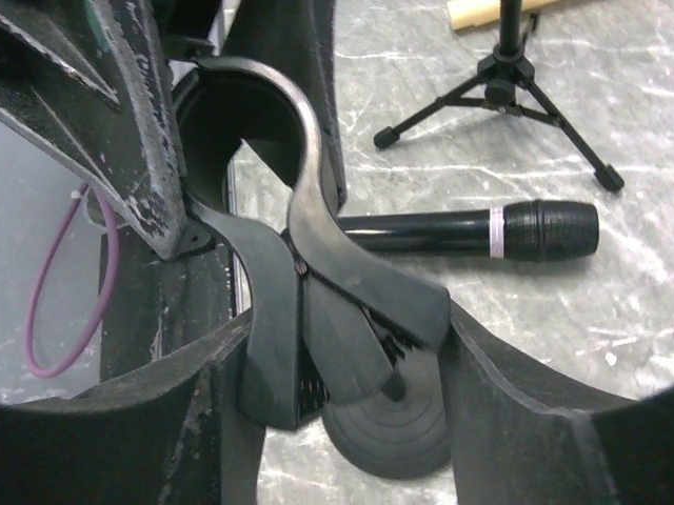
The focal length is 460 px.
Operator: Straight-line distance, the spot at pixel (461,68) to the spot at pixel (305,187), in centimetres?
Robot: Approximately 36.3 centimetres
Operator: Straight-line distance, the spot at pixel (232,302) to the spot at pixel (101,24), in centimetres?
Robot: Approximately 28.9 centimetres
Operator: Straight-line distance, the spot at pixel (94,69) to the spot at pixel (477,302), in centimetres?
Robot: Approximately 27.7 centimetres
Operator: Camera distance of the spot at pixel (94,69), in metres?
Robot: Approximately 0.120 metres
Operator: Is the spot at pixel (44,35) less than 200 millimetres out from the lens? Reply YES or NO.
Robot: YES
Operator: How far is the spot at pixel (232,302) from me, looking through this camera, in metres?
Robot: Approximately 0.386 metres
